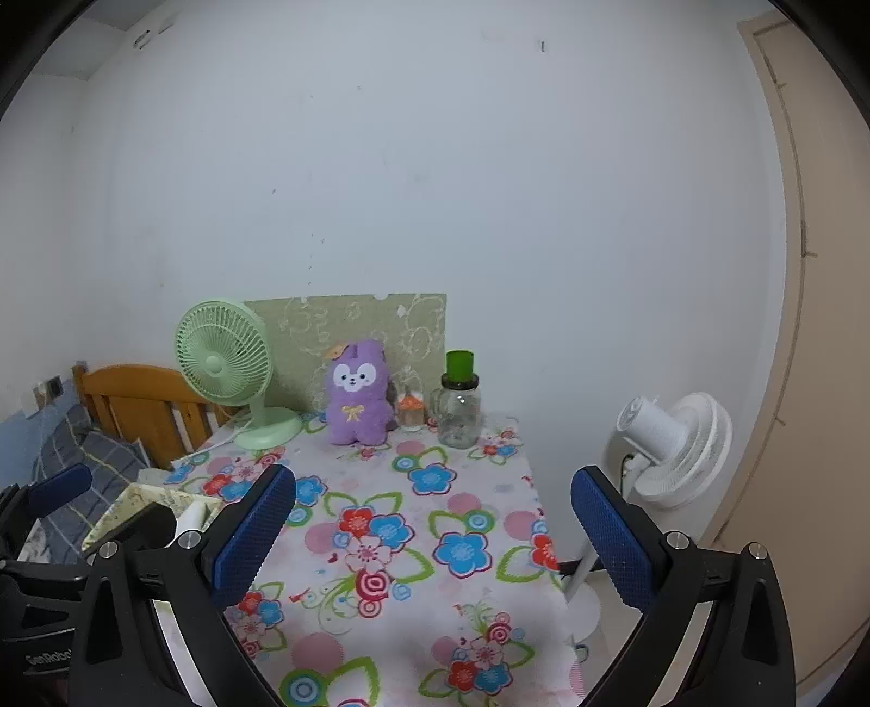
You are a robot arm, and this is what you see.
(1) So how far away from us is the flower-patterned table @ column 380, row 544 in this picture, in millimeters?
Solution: 433
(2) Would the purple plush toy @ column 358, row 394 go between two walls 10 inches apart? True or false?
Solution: true
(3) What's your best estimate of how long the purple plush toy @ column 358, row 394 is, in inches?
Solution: 8.9
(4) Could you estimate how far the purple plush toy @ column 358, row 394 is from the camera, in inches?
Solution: 26.4
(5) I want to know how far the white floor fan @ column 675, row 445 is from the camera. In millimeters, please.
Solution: 588
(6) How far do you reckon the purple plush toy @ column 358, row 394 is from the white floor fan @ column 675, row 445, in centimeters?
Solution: 70.2
